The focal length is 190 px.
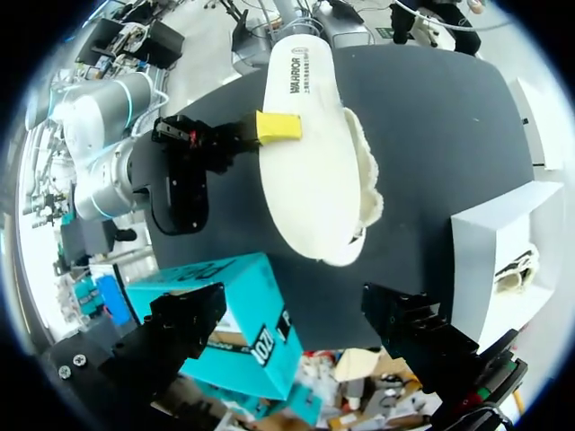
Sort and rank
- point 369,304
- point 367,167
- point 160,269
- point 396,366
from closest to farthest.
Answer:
1. point 369,304
2. point 367,167
3. point 160,269
4. point 396,366

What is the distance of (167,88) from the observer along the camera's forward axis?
4.015 feet

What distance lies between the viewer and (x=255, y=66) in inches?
32.06

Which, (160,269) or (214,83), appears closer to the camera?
(160,269)

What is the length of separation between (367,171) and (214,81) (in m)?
1.534

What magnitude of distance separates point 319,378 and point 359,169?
1.553 metres

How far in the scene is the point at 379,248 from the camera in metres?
0.324

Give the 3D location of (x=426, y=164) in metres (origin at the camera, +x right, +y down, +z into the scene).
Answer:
(0.246, -0.103, 0.277)

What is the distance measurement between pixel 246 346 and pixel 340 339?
10.11 inches

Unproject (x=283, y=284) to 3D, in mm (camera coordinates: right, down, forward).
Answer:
(-19, 133, 383)

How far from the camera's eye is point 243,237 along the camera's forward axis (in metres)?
0.388

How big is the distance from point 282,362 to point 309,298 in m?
0.148

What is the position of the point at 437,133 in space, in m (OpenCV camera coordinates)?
(0.278, -0.169, 0.258)

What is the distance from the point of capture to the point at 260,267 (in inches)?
13.49

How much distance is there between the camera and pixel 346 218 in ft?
0.502

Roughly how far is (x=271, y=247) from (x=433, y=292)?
1.200ft

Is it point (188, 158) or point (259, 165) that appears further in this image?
point (259, 165)

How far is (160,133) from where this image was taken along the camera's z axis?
0.100m

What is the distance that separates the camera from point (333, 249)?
0.157m

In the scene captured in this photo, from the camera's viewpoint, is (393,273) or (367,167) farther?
(393,273)

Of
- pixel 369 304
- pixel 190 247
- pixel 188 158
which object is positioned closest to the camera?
pixel 369 304

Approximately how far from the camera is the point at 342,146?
0.148 metres

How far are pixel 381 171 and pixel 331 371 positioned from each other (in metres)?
1.399
